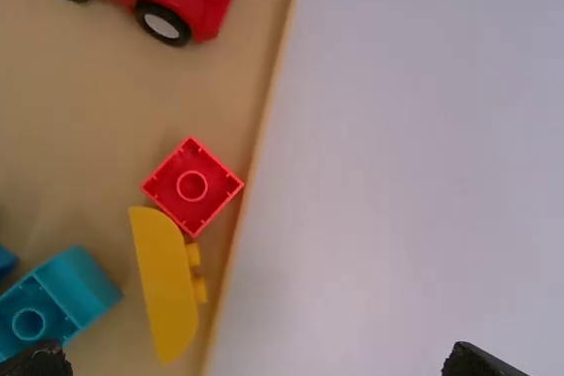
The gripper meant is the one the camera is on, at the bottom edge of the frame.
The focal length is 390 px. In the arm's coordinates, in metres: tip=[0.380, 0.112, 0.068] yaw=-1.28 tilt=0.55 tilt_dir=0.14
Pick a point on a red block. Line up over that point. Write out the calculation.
Red block: pixel (190, 186)
Going straight down, the gripper lands at: (237, 308)
Error right in the image ≈ -0.020 m
Error up in the image ≈ 0.057 m
Image right, in the arm's axes = (cos(yaw), sin(yaw)) = (cos(-1.28), sin(-1.28)) = (0.287, -0.958)
Image up, in the arm's axes = (-sin(yaw), cos(yaw)) = (0.958, 0.287)
Move = error right * image right + error up * image up = -0.020 * (0.287, -0.958) + 0.057 * (0.958, 0.287) = (0.049, 0.036) m
Goal = tip + move = (0.380, 0.112) + (0.049, 0.036) = (0.429, 0.148) m
Distance to move = sqrt(0.049^2 + 0.036^2) = 0.061 m
Lined up to begin with (within 0.02 m)? 0.061 >= 0.02, so no
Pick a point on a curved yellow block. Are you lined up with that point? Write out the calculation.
Curved yellow block: pixel (172, 292)
Going straight down, the gripper lands at: (237, 308)
Error right in the image ≈ -0.027 m
Error up in the image ≈ 0.012 m
Image right, in the arm's axes = (cos(yaw), sin(yaw)) = (cos(-1.28), sin(-1.28)) = (0.287, -0.958)
Image up, in the arm's axes = (-sin(yaw), cos(yaw)) = (0.958, 0.287)
Move = error right * image right + error up * image up = -0.027 * (0.287, -0.958) + 0.012 * (0.958, 0.287) = (0.004, 0.029) m
Goal = tip + move = (0.380, 0.112) + (0.004, 0.029) = (0.384, 0.141) m
Distance to move = sqrt(0.004^2 + 0.029^2) = 0.029 m
Lined up (within 0.02 m)? 0.029 >= 0.02, so no
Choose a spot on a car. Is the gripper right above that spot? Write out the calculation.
Car: pixel (177, 11)
Going straight down, the gripper lands at: (237, 308)
Error right in the image ≈ -0.027 m
Error up in the image ≈ 0.131 m
Image right, in the arm's axes = (cos(yaw), sin(yaw)) = (cos(-1.28), sin(-1.28)) = (0.287, -0.958)
Image up, in the arm's axes = (-sin(yaw), cos(yaw)) = (0.958, 0.287)
Move = error right * image right + error up * image up = -0.027 * (0.287, -0.958) + 0.131 * (0.958, 0.287) = (0.118, 0.063) m
Goal = tip + move = (0.380, 0.112) + (0.118, 0.063) = (0.498, 0.175) m
Distance to move = sqrt(0.118^2 + 0.063^2) = 0.134 m
Lined up (within 0.02 m)? 0.134 >= 0.02, so no
